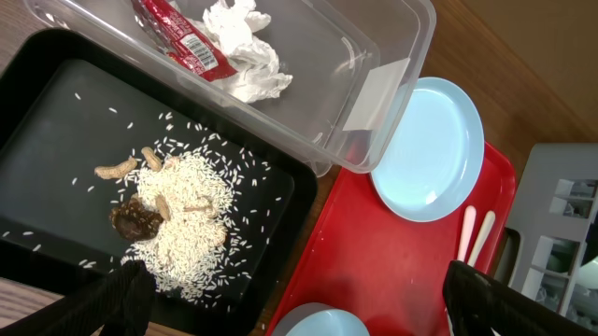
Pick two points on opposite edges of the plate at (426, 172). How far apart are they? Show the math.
Actual size ≈ 18.9 cm
Opposite edges: (403, 216), (466, 93)
Size in the image = sqrt((466 - 403)^2 + (216 - 93)^2) = 138 px
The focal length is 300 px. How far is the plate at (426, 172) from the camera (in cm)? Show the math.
Distance from the camera = focal length * actual size / size in the image = 300 * 18.9 / 138 = 41.1 cm
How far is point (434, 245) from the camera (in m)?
0.43
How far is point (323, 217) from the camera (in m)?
0.36
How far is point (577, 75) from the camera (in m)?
0.56
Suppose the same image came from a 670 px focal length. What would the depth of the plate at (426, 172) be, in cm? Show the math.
Distance from the camera = focal length * actual size / size in the image = 670 * 18.9 / 138 = 91.8 cm
